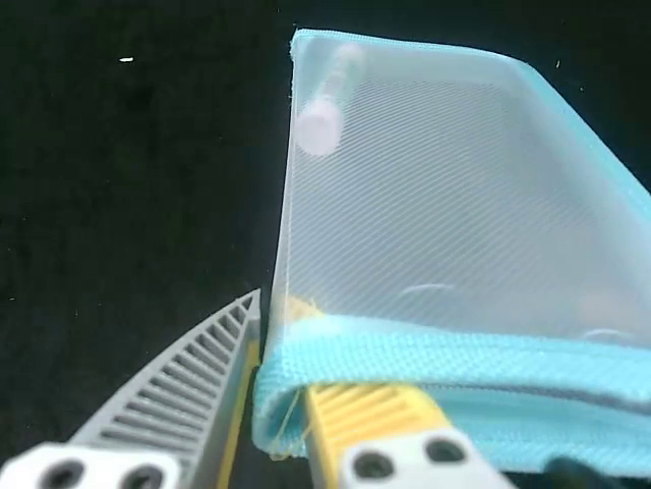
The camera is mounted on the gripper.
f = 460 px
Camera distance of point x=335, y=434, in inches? Looks like 3.3 in.
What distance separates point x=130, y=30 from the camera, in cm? Looks like 26.7 cm.
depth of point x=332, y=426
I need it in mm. Close to 85 mm.
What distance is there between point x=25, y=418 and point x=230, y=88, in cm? 21.5 cm or so.
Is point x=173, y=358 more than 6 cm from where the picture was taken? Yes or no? yes
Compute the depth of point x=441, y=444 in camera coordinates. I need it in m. 0.077 m.
